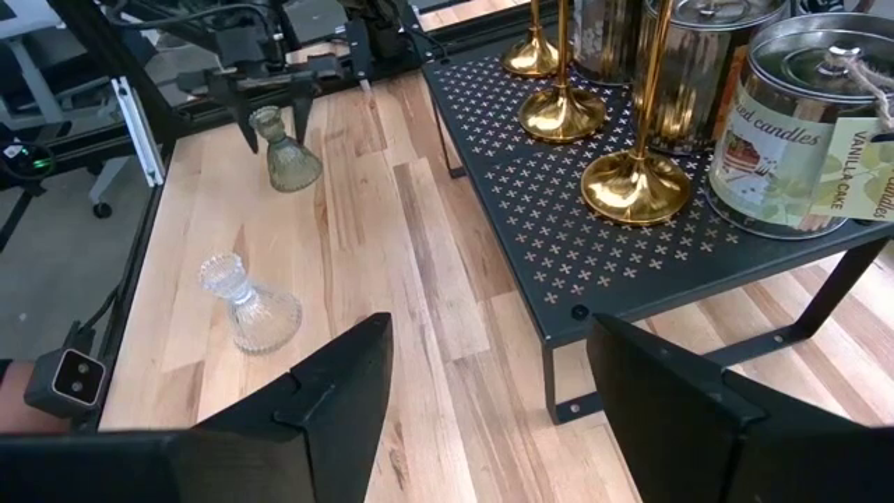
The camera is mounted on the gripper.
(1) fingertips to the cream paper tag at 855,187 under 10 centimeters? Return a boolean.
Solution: False
